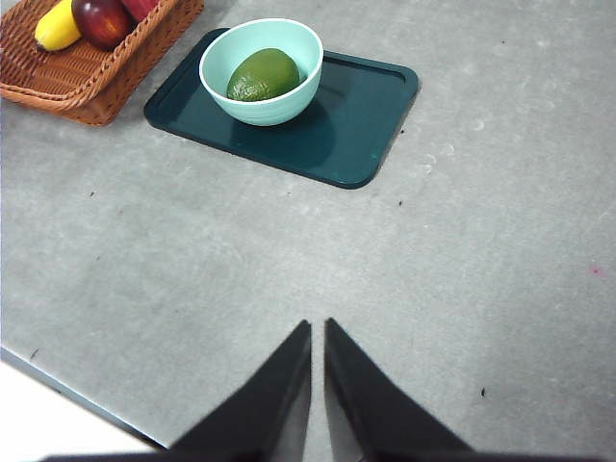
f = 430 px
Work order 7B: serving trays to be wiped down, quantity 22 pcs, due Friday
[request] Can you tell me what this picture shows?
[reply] A grey speckled tabletop holds a dark tray with a pale teal bowl containing a green avocado-like fruit, beside a woven basket of fruit, with a dark gripper at the bottom edge.
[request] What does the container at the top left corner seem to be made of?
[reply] It looks like woven wicker or a similar brown fibre.
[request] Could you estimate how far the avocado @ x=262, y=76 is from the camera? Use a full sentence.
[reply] The distance from the camera to the avocado @ x=262, y=76 is 41.5 cm.
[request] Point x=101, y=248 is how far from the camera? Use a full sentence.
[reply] Point x=101, y=248 has a depth from the camera of 39.8 cm.
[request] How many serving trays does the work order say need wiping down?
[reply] The work order lists 22 pcs.
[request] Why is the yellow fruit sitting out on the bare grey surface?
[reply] It isn't; it's in the basket.
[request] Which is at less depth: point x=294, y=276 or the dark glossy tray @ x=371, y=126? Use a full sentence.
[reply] Of point x=294, y=276 and the dark glossy tray @ x=371, y=126, the camera is closer to point x=294, y=276.
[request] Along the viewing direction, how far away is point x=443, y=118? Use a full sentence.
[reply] By my estimate, point x=443, y=118 is 43.2 cm from the camera.
